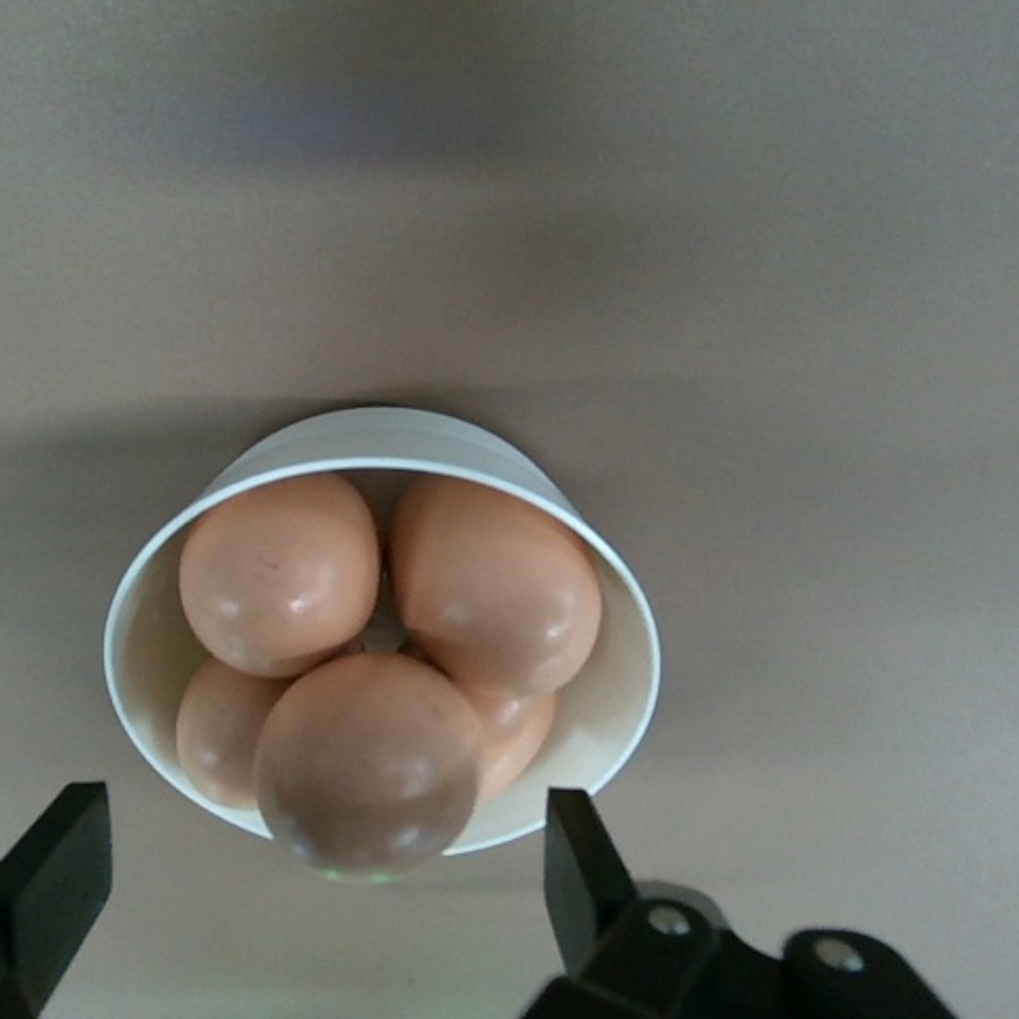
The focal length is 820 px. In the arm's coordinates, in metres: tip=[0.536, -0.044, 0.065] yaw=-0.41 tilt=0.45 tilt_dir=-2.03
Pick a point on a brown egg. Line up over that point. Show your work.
Brown egg: at (279, 578)
Going straight down, the gripper lands at: (335, 811)
Error right in the picture ≈ -0.011 m
Error up in the picture ≈ 0.042 m
Picture right, in the arm's axes = (cos(yaw), sin(yaw)) = (cos(-0.41), sin(-0.41)) = (0.917, -0.399)
Picture up, in the arm's axes = (-sin(yaw), cos(yaw)) = (0.399, 0.917)
Move = error right × picture right + error up × picture up = -0.011 × (0.917, -0.399) + 0.042 × (0.399, 0.917) = (0.007, 0.043) m
Target = tip + move = (0.536, -0.044) + (0.007, 0.043) = (0.543, -0.001) m
Distance to move = √(0.007² + 0.043²) = 0.044 m
Lined up before moving (within 0.02 m)? 0.044 ≥ 0.02, so no
